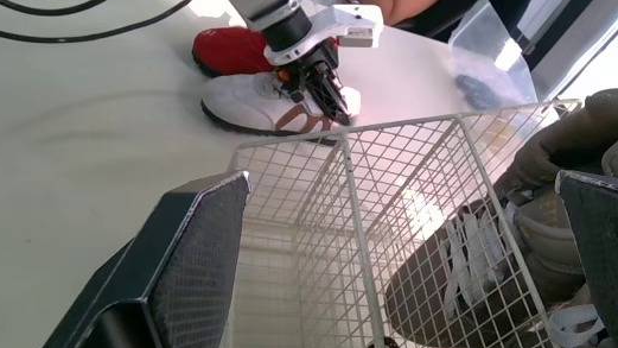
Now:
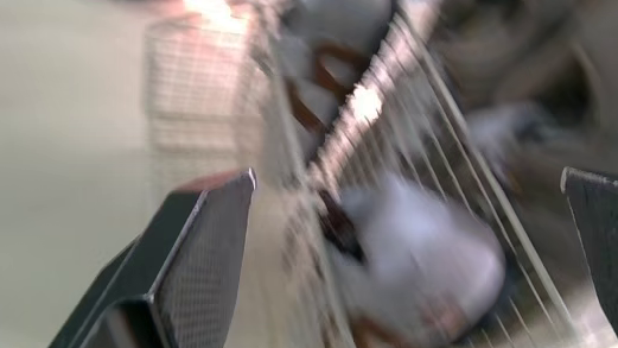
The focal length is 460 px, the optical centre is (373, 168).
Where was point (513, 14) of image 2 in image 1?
hidden
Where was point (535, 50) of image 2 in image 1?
out of view
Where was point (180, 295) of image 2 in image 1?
on the gripper
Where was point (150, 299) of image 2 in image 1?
on the gripper
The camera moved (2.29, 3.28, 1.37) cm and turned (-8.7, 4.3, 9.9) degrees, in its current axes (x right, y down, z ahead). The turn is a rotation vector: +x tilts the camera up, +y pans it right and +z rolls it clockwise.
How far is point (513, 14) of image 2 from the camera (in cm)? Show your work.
Same point in image 1: hidden, so can't triangulate
Depth: about 18.2 cm
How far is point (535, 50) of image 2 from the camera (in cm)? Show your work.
Same point in image 1: out of view, so can't triangulate
Depth: about 18.1 cm
